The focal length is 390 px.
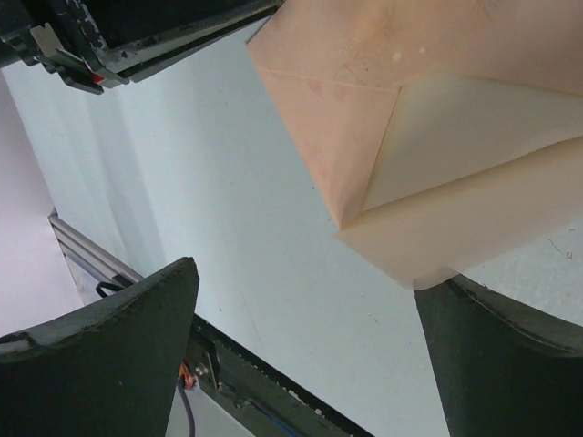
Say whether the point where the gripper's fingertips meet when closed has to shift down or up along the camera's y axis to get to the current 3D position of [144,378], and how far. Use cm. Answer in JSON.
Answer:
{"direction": "down", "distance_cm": 2.3}

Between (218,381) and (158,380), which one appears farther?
(218,381)

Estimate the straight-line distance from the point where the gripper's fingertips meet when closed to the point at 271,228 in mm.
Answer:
115

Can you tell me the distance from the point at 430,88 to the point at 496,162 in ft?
0.126

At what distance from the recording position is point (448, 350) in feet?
0.369

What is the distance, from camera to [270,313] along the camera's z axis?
1.013ft

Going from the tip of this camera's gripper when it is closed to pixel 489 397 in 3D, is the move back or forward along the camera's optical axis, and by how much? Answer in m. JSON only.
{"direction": "back", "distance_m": 0.062}

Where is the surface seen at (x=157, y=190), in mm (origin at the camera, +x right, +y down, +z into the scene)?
(-118, -25, 350)

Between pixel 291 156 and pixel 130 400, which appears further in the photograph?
pixel 291 156

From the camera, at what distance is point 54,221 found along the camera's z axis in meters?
0.627

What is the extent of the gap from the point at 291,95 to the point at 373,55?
0.053 metres

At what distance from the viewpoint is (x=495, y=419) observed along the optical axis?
0.085 metres

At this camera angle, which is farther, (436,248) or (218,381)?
(218,381)

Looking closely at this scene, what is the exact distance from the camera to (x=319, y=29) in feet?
0.577

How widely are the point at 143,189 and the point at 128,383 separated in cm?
29.9

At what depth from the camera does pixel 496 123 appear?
0.466 ft

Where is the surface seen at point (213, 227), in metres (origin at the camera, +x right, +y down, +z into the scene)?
(-0.061, 0.007, 0.311)

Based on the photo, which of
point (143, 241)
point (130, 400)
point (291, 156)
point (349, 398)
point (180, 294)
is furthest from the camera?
point (143, 241)

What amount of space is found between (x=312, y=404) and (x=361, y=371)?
0.085 metres

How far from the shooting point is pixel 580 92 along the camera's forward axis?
12.1 cm

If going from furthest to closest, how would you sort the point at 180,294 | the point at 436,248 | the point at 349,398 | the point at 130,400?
the point at 349,398 → the point at 436,248 → the point at 180,294 → the point at 130,400

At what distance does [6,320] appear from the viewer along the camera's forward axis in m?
0.636

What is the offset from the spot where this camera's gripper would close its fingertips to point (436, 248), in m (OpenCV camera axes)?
(0.064, -0.003, 0.033)

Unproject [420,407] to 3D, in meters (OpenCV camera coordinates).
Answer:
(0.079, 0.116, 0.236)

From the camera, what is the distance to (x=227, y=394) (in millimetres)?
426

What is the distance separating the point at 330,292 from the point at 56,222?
0.544m
